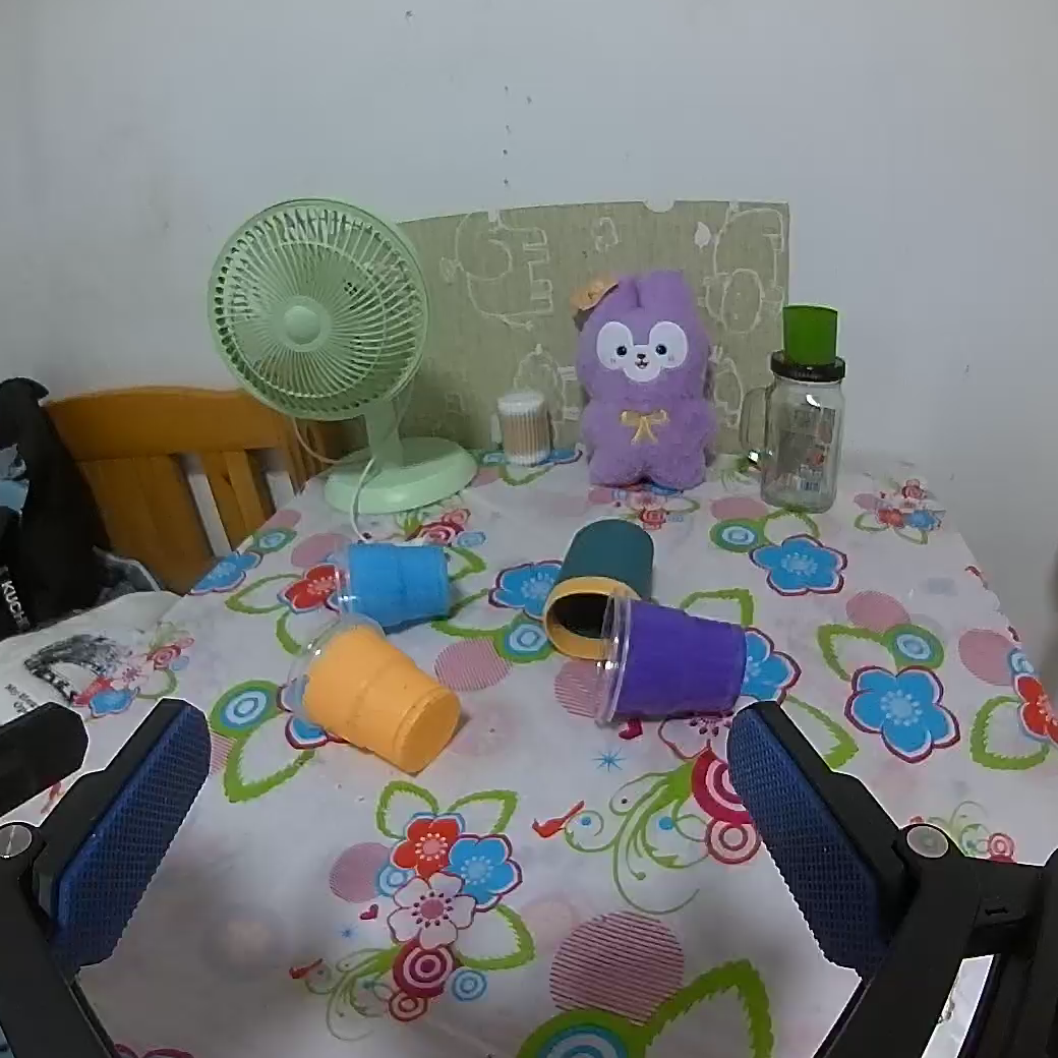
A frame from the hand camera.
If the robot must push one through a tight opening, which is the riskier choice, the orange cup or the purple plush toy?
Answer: The purple plush toy
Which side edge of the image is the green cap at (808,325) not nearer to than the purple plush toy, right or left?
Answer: Left
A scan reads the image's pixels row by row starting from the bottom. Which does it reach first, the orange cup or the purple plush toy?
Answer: The orange cup
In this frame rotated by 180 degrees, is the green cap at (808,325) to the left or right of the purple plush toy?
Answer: Left
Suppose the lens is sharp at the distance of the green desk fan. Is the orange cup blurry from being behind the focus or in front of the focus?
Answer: In front of the focus
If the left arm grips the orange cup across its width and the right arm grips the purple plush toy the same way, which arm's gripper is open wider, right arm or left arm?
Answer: Right arm
